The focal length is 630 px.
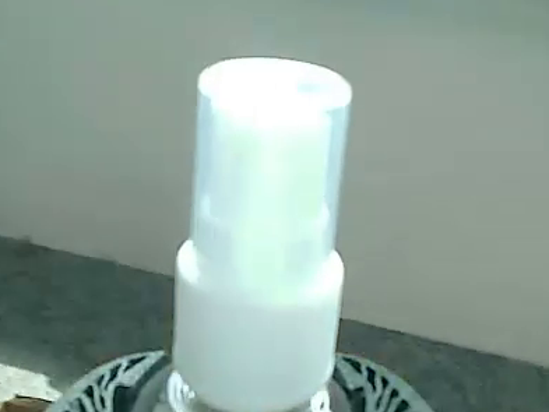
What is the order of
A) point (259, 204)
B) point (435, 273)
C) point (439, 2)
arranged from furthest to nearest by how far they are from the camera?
point (435, 273)
point (439, 2)
point (259, 204)

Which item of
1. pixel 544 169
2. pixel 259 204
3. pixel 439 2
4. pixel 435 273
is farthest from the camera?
pixel 435 273

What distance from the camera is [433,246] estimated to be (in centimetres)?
38.9

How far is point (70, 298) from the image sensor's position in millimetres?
403

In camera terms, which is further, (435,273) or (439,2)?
(435,273)

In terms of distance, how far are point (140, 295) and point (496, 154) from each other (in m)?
0.237

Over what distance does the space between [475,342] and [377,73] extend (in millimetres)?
191

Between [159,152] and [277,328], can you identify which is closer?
[277,328]

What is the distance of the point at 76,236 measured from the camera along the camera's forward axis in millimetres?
447

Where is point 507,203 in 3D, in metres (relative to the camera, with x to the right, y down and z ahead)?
(0.135, -0.001, 0.366)

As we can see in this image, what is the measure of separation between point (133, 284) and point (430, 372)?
7.97 inches

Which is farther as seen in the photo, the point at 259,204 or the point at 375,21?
the point at 375,21

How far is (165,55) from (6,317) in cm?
18.5

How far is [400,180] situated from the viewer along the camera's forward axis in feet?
1.229

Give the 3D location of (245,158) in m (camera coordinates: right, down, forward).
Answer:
(-0.004, -0.006, 0.082)

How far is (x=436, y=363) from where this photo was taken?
0.397 m

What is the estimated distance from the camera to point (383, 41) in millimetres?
340

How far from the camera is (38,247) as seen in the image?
1.448 ft

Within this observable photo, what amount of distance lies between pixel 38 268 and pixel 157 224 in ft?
0.280

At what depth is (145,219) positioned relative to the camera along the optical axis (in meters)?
0.428

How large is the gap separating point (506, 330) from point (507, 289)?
3.1 centimetres

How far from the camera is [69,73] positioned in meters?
0.390

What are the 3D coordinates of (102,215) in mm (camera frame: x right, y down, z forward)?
(-119, 7, 434)
